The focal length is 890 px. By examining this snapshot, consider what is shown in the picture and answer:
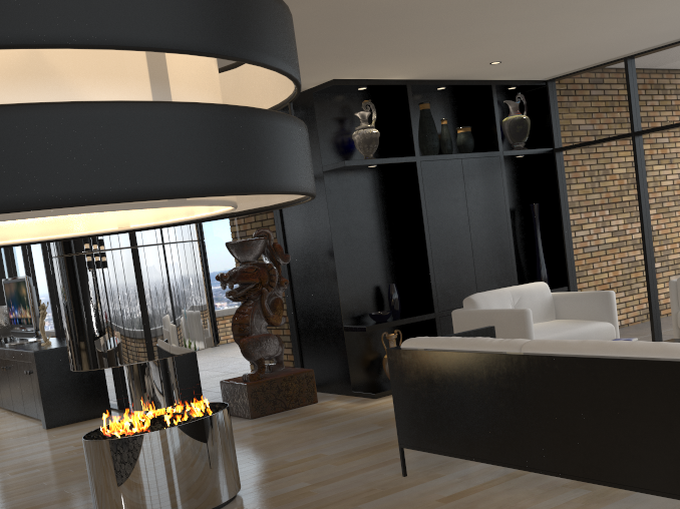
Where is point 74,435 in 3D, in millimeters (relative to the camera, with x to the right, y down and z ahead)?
(-2322, 1592, 7829)

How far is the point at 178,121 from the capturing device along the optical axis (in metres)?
0.61

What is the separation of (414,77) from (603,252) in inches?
101

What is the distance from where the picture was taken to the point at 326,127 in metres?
7.90

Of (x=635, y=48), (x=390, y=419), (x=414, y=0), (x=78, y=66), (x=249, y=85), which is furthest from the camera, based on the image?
(x=635, y=48)

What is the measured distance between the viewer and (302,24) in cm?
561

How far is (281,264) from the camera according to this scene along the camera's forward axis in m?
7.92

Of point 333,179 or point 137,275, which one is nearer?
point 137,275

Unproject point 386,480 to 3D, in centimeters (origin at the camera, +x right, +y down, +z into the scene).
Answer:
(26, 129, 497)

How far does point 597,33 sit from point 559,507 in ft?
13.8

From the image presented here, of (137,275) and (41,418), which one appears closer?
(137,275)

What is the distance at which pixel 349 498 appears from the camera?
4.71m

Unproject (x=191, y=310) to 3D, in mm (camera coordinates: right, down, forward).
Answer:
(-799, 303, 4820)

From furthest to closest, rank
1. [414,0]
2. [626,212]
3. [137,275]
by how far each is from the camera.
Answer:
[626,212], [414,0], [137,275]

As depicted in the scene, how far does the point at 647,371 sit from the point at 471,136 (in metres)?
5.23

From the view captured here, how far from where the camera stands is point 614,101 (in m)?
8.36

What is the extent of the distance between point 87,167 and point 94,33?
85 mm

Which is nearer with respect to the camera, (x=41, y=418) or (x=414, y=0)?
(x=414, y=0)

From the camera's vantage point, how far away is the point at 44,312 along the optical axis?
29.1 ft

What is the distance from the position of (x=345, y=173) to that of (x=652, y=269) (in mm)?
3015

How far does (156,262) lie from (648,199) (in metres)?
5.19

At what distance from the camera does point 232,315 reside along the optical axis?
8.23m

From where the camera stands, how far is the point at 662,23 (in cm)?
685
